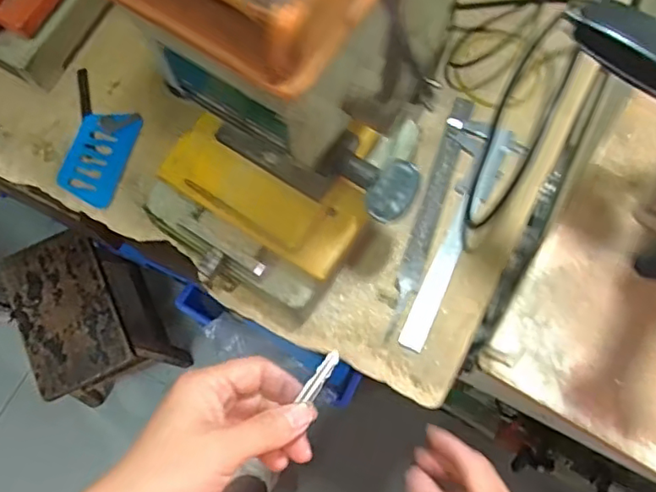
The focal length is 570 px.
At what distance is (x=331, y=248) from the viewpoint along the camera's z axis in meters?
0.45

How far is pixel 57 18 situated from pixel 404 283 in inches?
16.20

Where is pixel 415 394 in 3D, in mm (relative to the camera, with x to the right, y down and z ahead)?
(73, 124, 475)

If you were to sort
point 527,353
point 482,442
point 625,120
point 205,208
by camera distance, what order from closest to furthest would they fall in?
point 527,353 → point 625,120 → point 205,208 → point 482,442

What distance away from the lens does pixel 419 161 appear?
1.776 feet

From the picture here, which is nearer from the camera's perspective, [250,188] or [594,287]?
[594,287]

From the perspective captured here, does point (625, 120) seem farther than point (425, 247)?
No

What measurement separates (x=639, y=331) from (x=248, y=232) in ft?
0.92

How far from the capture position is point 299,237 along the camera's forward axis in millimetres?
442

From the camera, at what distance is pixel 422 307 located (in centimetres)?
49.5

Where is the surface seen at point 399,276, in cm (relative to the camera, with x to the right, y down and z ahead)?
(6.4, 2.7, 50.7)

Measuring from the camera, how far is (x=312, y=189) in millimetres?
446

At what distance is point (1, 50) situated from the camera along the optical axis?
0.54 meters

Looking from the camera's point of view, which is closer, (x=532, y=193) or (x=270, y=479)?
(x=532, y=193)

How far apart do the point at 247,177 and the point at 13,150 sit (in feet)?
0.86

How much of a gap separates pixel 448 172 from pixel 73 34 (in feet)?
1.27

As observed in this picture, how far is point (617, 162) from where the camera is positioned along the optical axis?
1.265ft

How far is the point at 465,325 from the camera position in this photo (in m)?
0.49

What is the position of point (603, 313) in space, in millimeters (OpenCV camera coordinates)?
(174, 42, 358)

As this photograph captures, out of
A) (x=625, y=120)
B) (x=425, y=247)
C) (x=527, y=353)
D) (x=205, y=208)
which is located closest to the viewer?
(x=527, y=353)

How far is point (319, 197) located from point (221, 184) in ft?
0.26

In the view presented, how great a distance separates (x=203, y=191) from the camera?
0.44m

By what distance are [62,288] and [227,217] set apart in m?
0.69
